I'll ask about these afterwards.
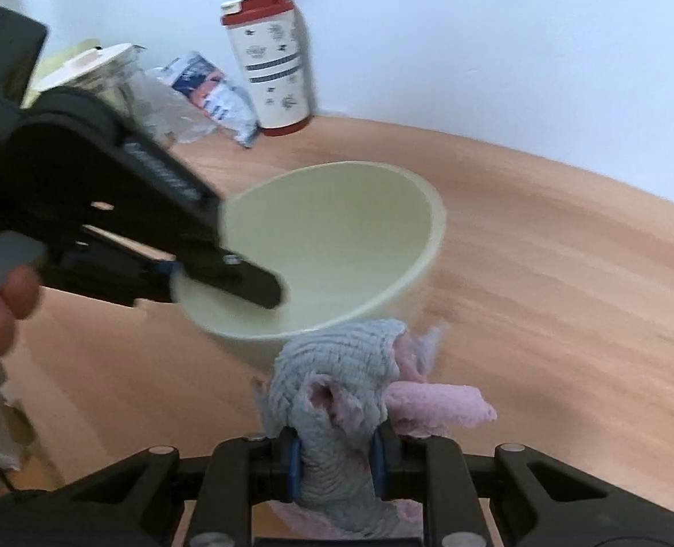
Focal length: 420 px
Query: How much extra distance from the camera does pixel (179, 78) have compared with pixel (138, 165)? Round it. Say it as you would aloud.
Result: Thirty-five centimetres.
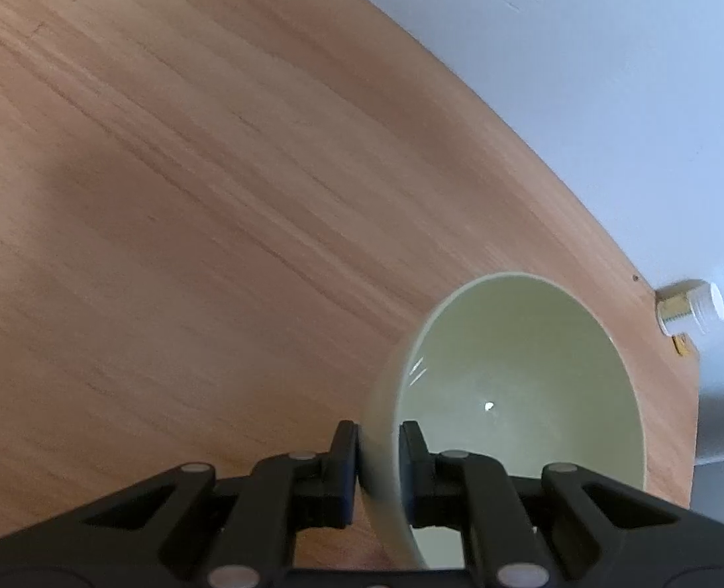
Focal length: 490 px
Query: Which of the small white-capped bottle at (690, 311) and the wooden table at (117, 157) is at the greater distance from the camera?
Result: The small white-capped bottle.
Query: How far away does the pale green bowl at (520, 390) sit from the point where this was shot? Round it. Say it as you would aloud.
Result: Eighteen centimetres.
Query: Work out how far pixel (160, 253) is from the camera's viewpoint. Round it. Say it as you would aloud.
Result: Twenty centimetres.
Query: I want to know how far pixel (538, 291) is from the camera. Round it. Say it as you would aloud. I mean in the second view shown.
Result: Fifteen centimetres.
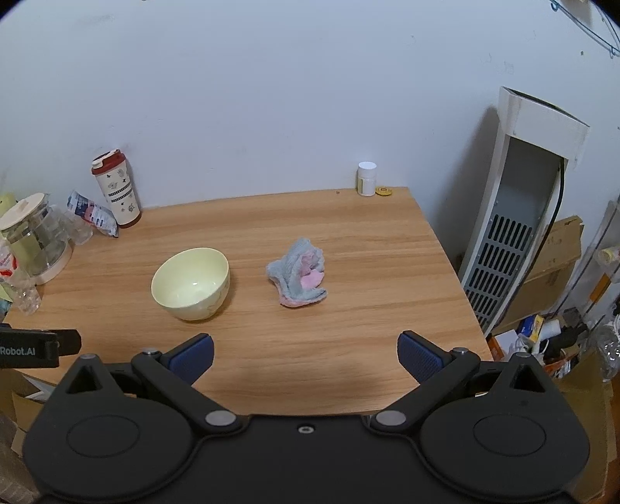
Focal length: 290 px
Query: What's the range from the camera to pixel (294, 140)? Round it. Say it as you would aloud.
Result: Fifty-seven centimetres.
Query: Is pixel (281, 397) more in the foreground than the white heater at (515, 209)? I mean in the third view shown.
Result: Yes.
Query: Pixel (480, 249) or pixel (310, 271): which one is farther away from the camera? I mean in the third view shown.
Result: Pixel (480, 249).
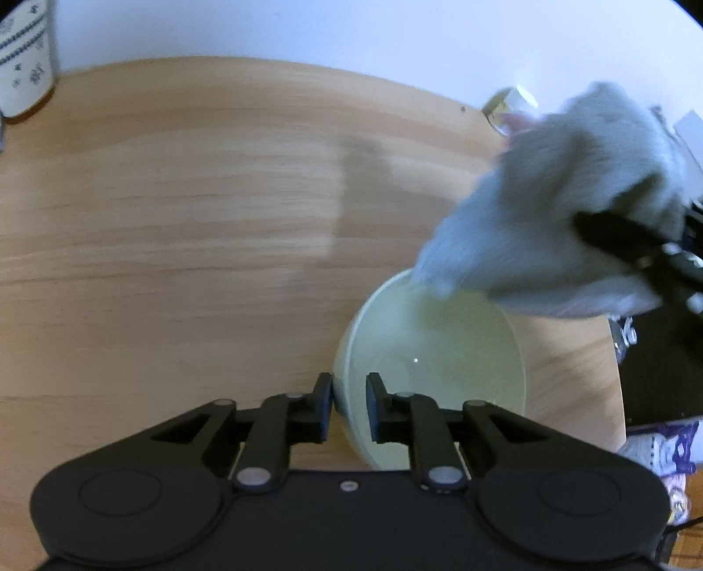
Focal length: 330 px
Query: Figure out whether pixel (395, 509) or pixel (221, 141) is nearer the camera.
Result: Pixel (395, 509).
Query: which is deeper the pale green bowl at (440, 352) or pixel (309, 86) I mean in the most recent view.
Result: Pixel (309, 86).
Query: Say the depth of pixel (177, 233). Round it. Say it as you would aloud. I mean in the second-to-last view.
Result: Fifty-eight centimetres.
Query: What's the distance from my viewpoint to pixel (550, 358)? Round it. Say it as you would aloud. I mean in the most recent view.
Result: Twenty-seven centimetres.
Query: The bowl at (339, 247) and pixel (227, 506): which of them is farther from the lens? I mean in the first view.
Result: The bowl at (339, 247).
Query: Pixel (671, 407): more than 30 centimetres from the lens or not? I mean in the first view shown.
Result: No.
